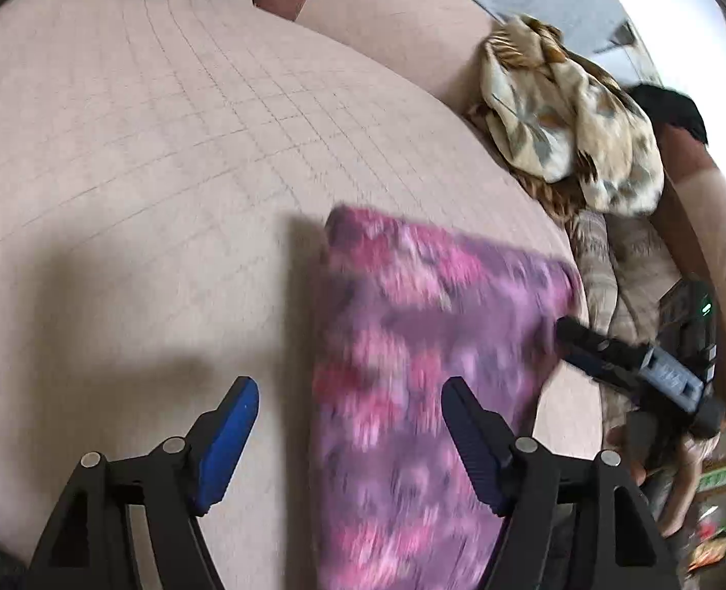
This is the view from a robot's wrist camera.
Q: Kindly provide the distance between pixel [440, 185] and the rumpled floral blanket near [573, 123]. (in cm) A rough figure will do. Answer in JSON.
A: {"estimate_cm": 36}
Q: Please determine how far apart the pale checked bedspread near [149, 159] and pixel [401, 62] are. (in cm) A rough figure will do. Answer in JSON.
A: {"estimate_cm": 48}
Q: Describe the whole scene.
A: A purple cloth with pink flowers lies on a pale, padded surface with a grid of stitched lines, which looks like a bed. Black gripper fingers reach in from the bottom, and another black device is at the right near the cloth's corner. A bunched-up cream and brown patterned fabric sits near the top right.
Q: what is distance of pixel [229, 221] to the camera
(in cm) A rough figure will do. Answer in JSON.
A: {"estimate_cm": 18}
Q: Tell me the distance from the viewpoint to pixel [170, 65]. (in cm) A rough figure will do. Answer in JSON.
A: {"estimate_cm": 19}
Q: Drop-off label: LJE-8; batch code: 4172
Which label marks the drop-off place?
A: LJE-8
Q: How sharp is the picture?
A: It is rather soft, with the cloth looking smeared and blurry in places.
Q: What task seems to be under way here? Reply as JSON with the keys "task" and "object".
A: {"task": "handling or folding a cloth", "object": "purple cloth with pink flowers"}
